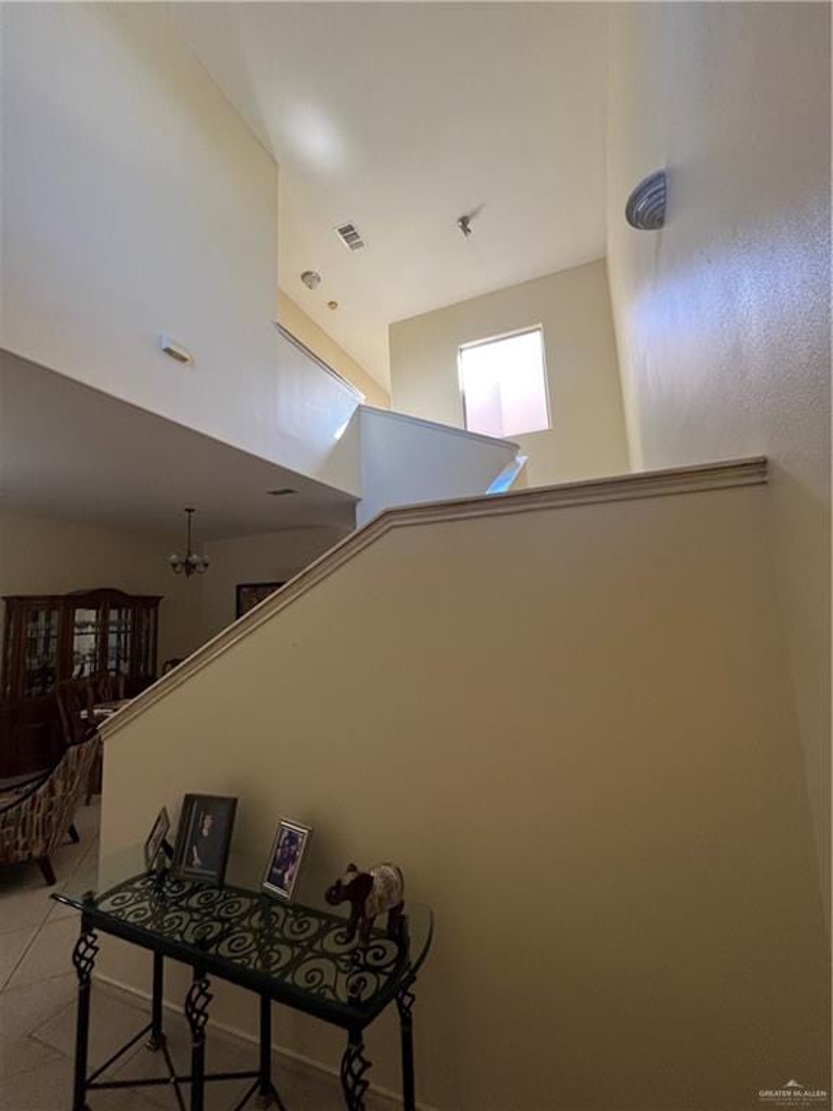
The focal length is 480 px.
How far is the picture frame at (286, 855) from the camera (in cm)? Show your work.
Edge pixels: (295, 822), (276, 896)
Real size ≈ 24.4 cm
Apparent size = √((295 − 276)² + (896 − 822)²) = 76 px
Distance from the camera = focal length × real size / apparent size = 480 × 24.4 / 76 = 154.1 cm
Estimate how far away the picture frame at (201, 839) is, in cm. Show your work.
Edge pixels: (210, 794), (196, 880)
Real size ≈ 30.5 cm
Apparent size = √((210 − 196)² + (880 − 794)²) = 87 px
Distance from the camera = focal length × real size / apparent size = 480 × 30.5 / 87 = 168.3 cm
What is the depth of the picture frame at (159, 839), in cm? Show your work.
Edge pixels: (160, 808), (164, 870)
Real size ≈ 22.2 cm
Apparent size = √((164 − 160)² + (870 − 808)²) = 62 px
Distance from the camera = focal length × real size / apparent size = 480 × 22.2 / 62 = 171.9 cm
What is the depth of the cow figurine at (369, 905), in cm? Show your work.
Edge pixels: (364, 869), (364, 946)
Real size ≈ 20.0 cm
Apparent size = 946 − 869 = 77 px
Distance from the camera = focal length × real size / apparent size = 480 × 20.0 / 77 = 124.7 cm
